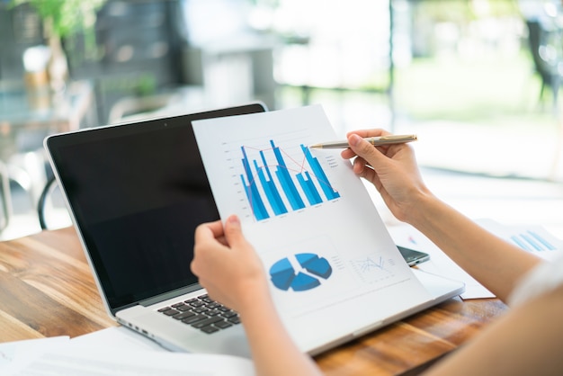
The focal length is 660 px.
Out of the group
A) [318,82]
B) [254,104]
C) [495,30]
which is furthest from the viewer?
[318,82]

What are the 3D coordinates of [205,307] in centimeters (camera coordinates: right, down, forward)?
(-11, 17, 92)

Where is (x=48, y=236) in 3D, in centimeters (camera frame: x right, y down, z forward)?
(-48, 10, 136)

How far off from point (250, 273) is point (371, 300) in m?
0.19

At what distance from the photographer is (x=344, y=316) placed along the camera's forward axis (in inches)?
33.0

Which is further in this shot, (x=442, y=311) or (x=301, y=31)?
(x=301, y=31)

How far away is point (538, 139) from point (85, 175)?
3.86 meters

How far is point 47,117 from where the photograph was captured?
10.0 feet

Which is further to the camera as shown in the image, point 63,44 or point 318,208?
point 63,44

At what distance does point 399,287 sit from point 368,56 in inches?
153

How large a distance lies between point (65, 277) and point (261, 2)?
4437 mm

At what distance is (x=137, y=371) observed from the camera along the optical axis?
2.60 feet

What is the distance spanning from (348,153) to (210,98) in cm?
386

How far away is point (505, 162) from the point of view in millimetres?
4281

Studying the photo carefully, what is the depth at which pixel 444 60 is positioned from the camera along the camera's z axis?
4.37 meters

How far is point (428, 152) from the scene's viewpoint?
457 centimetres

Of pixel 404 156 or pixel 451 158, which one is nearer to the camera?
pixel 404 156

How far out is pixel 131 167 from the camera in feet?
3.38

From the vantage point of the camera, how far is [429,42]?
4.35 metres

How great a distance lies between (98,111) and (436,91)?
233 centimetres

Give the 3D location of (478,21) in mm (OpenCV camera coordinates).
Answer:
(1215, -1027, 4082)

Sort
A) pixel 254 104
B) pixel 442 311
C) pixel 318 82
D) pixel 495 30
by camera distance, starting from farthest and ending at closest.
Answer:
pixel 318 82, pixel 495 30, pixel 254 104, pixel 442 311

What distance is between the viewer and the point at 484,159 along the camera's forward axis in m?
4.38
